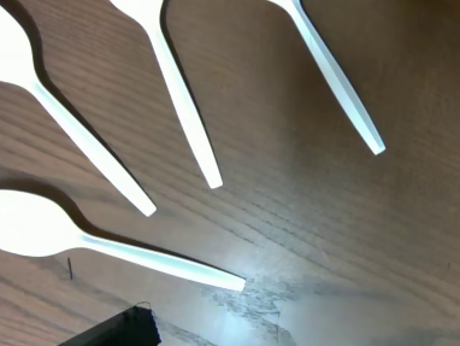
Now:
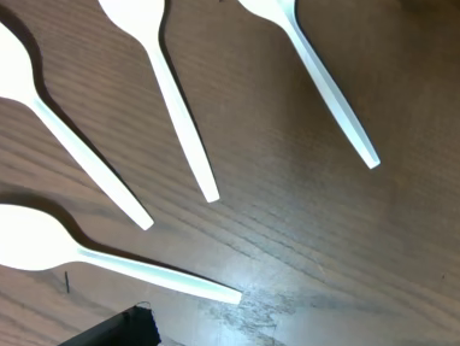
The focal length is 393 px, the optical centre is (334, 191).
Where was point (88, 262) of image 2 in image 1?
[91, 248]
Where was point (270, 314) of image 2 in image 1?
[273, 301]
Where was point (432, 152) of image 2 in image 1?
[438, 138]
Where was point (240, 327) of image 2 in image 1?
[243, 314]
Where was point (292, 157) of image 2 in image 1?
[295, 143]
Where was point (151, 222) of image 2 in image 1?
[153, 208]
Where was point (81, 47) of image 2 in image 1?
[81, 30]
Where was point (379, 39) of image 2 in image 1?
[385, 22]
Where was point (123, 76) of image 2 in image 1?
[124, 60]
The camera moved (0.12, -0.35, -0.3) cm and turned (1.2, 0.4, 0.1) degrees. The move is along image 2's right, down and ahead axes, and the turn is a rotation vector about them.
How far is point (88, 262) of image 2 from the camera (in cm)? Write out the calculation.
In image 1: (91, 248)
Lens distortion: small
With the camera's turn undone = (91, 248) rotated by (-1.2, -0.4, -0.1) degrees = (86, 257)
Shift in y = 257 - 262 = -5 px, too small to triangulate
Depth ~ 24.1 cm
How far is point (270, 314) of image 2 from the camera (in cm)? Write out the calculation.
In image 1: (273, 301)
Lens distortion: small
With the camera's turn undone = (273, 301) rotated by (-1.2, -0.4, -0.1) degrees = (270, 310)
Shift in y = 310 - 314 = -4 px, too small to triangulate
Depth ~ 25.1 cm
